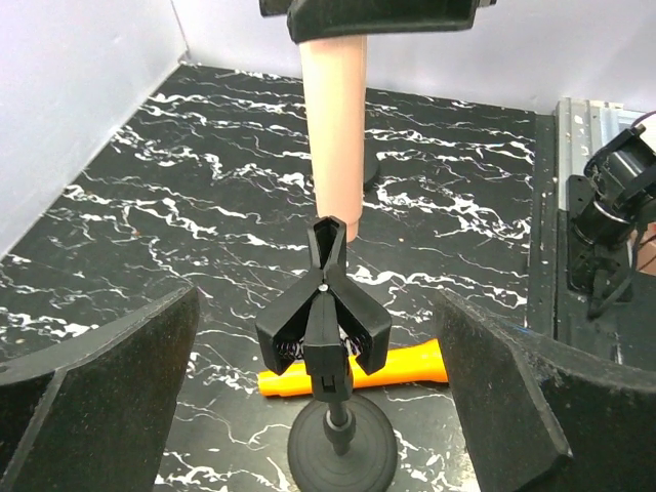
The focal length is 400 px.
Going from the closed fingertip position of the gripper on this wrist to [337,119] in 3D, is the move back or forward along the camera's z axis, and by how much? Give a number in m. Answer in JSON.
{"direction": "forward", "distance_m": 0.065}

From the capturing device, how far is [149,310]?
115 mm

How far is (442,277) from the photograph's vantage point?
0.509m

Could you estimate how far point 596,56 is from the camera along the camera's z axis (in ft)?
2.028

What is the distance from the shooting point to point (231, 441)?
414mm

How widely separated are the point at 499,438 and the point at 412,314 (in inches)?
15.50

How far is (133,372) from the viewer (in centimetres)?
9.8

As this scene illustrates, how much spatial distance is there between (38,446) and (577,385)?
91 millimetres

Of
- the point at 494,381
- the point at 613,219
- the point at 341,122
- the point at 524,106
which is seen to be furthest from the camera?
the point at 524,106

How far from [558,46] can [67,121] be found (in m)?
0.781

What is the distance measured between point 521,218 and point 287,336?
50.3 cm

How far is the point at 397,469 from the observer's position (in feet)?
1.282

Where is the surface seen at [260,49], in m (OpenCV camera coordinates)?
(-0.119, -0.397, 0.794)

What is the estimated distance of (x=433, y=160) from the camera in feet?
2.065

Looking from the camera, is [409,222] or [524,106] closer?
[409,222]

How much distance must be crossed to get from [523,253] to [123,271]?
1.756ft

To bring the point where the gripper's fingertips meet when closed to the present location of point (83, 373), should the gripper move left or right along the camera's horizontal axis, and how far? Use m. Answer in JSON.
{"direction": "left", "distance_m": 0.044}

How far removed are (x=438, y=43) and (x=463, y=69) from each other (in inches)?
2.48

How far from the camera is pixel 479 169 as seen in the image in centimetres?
61.1

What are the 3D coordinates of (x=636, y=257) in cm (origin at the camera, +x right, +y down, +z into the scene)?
(39.8, 1.1, 50.0)

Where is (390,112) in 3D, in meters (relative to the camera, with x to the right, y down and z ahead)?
(0.122, -0.241, 0.703)

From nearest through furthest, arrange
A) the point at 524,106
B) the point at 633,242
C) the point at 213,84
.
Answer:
the point at 633,242, the point at 524,106, the point at 213,84

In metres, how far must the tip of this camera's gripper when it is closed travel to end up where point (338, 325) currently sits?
0.020

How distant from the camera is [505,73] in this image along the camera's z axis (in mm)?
669

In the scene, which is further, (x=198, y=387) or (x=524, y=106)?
(x=524, y=106)

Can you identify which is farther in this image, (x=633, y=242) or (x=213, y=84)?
(x=213, y=84)

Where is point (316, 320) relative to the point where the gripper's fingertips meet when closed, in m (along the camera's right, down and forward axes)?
(0.000, 0.009, 0.002)
